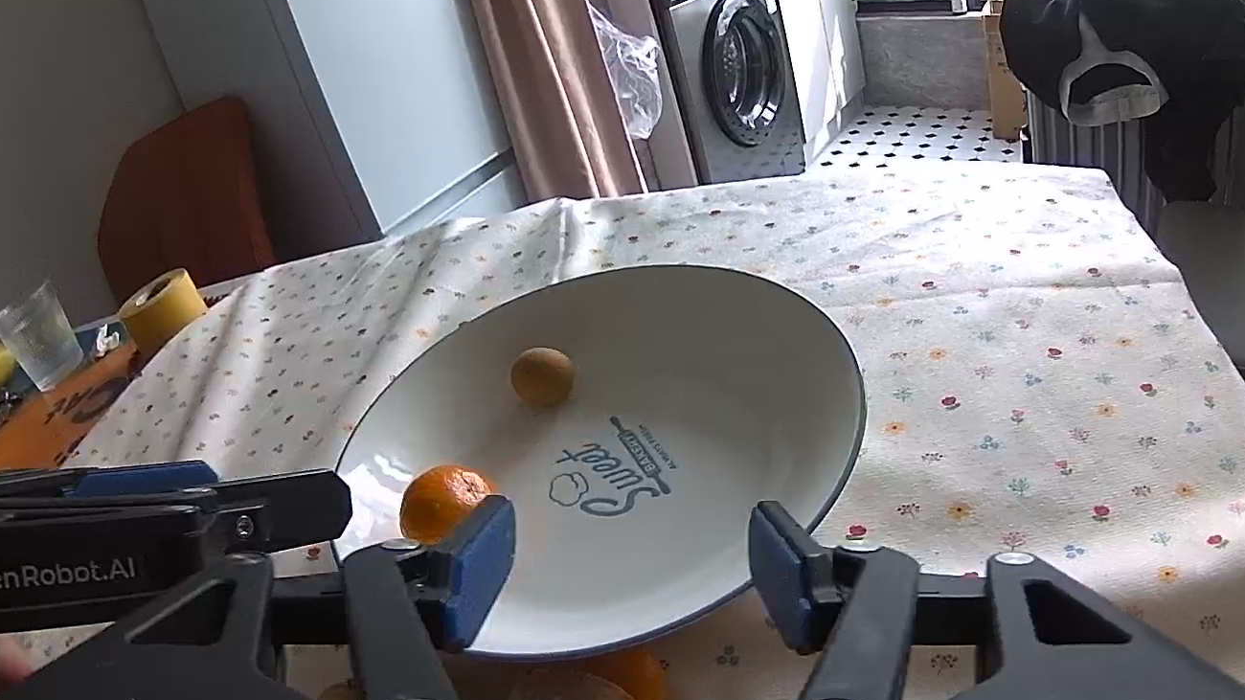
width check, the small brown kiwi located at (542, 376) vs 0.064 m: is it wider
No
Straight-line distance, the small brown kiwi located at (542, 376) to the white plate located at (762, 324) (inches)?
4.0 in
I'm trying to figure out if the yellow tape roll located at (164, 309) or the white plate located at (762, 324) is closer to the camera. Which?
The white plate
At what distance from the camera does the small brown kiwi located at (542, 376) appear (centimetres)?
32.2 cm
